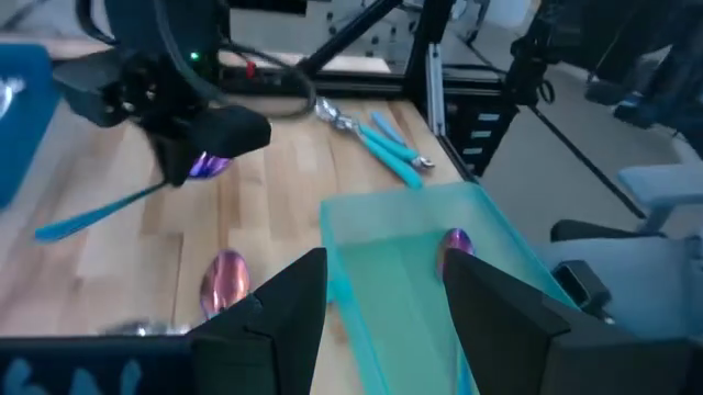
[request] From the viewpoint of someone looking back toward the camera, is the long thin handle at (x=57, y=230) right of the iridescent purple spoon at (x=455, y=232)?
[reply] Yes
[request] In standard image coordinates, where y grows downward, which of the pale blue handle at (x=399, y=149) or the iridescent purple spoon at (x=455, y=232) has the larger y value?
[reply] The iridescent purple spoon
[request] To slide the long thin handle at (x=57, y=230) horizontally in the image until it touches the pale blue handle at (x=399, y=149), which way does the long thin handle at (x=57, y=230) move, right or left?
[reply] Right
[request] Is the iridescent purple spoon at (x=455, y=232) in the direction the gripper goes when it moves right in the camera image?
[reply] Yes
